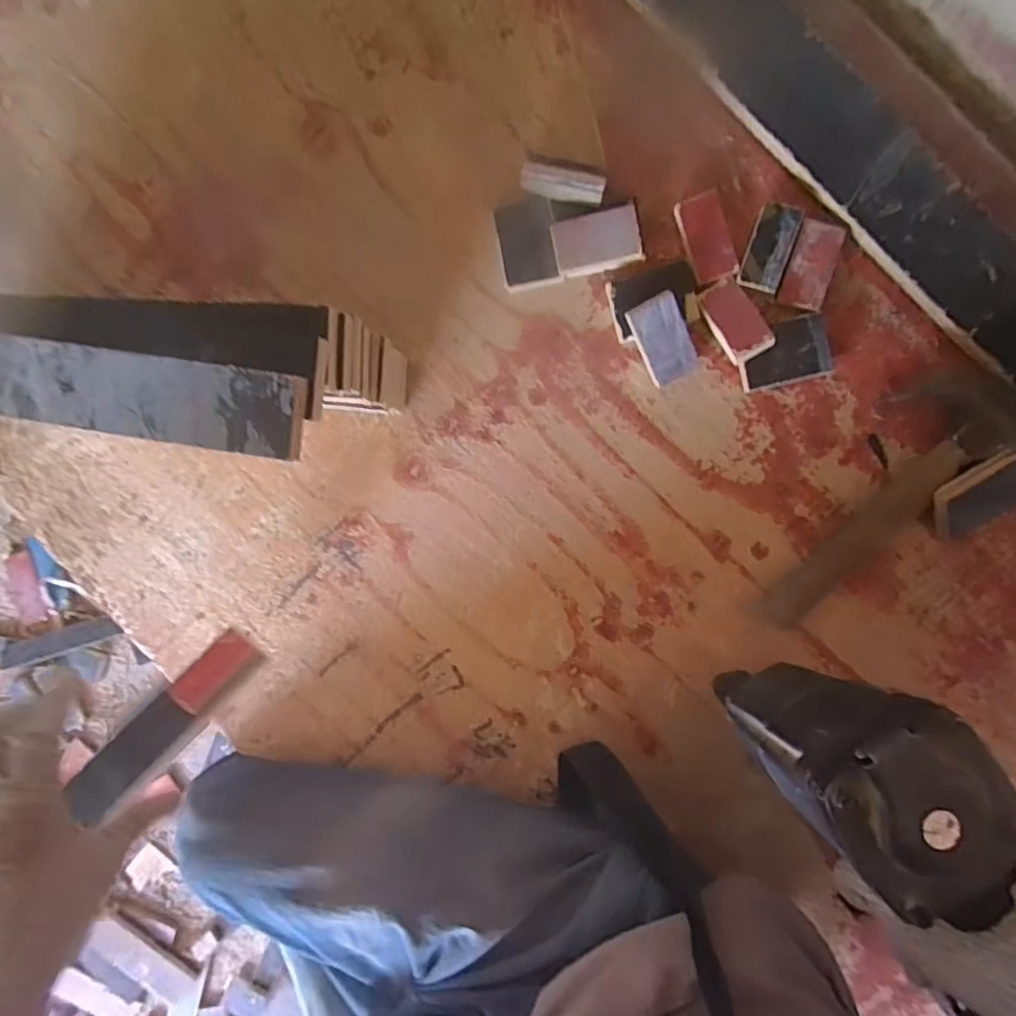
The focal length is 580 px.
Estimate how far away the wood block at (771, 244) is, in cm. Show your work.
Endpoints: (786, 205), (754, 290)
Actual span ≈ 6.9 cm
Span in the image = √((786 − 754)² + (290 − 205)²) = 91 px
Distance from the camera = focal length × actual span ÷ span in the image = 580 × 6.9 ÷ 91 = 44.0 cm
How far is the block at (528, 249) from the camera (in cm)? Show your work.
Endpoints: (520, 198), (535, 286)
Actual span ≈ 7.0 cm
Span in the image = √((535 − 520)² + (286 − 198)²) = 89 px
Distance from the camera = focal length × actual span ÷ span in the image = 580 × 7.0 ÷ 89 = 45.6 cm
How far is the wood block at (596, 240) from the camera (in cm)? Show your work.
Endpoints: (553, 254), (639, 230)
Actual span ≈ 7.0 cm
Span in the image = √((639 − 553)² + (254 − 230)²) = 89 px
Distance from the camera = focal length × actual span ÷ span in the image = 580 × 7.0 ÷ 89 = 45.6 cm
